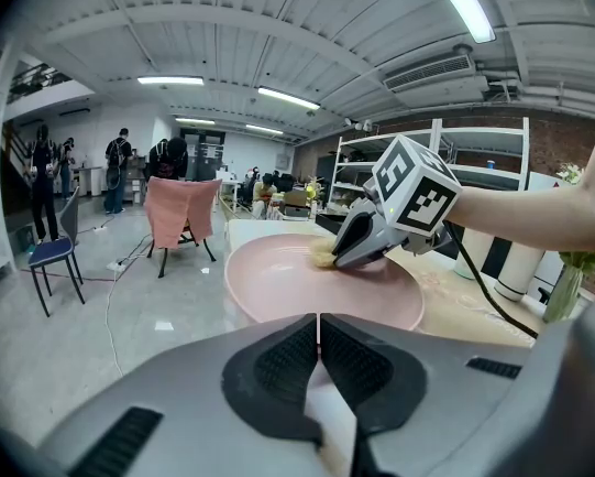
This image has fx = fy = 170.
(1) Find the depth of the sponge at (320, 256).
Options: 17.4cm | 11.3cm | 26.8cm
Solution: 26.8cm
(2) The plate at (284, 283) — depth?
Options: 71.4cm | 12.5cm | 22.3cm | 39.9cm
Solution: 22.3cm
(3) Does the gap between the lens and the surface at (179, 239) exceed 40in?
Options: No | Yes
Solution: Yes
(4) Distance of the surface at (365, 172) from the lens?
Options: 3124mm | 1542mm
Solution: 3124mm
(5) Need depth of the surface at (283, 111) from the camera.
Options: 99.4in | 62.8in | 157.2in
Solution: 157.2in
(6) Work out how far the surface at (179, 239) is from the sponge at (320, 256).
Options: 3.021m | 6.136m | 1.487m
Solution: 1.487m
